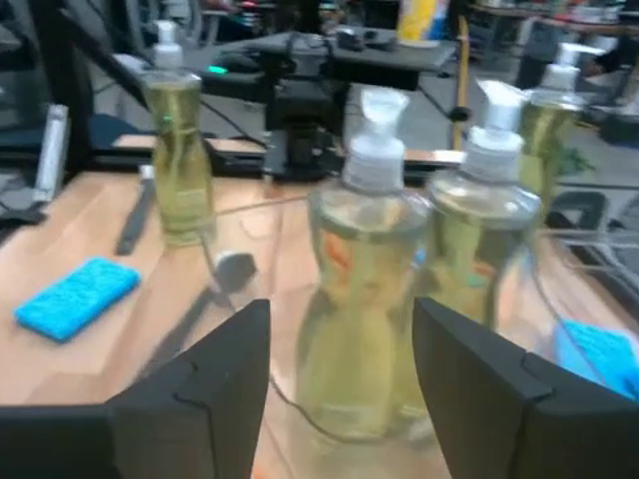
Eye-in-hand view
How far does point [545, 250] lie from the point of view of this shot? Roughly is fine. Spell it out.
fifty-eight centimetres
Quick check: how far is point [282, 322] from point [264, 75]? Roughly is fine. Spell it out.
eighty-three centimetres
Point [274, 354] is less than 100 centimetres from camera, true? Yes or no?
yes
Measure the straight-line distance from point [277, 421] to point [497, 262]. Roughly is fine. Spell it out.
twenty-one centimetres
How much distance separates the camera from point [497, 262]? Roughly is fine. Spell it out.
twenty-four centimetres
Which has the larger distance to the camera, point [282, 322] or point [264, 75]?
point [264, 75]
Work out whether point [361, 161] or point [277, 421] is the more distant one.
point [277, 421]
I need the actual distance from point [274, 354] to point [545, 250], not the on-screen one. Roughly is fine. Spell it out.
forty centimetres
